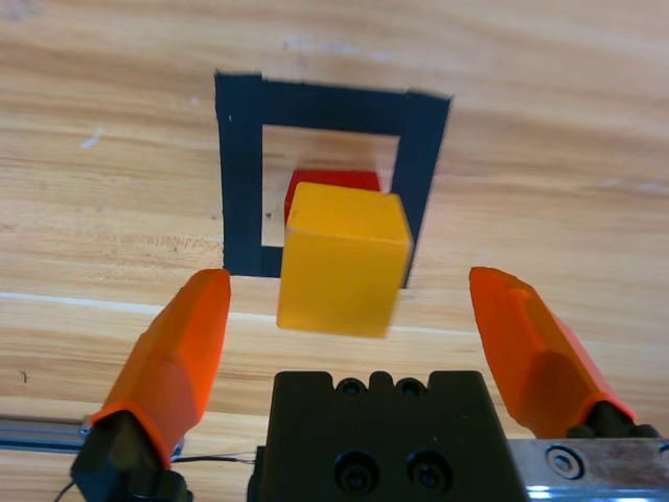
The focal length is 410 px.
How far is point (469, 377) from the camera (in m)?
0.082
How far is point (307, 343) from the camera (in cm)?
25.2
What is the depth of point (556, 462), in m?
0.075
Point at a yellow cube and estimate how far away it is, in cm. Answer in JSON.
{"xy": [342, 257], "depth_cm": 12.6}
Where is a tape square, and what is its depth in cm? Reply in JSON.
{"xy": [239, 177], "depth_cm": 19.7}
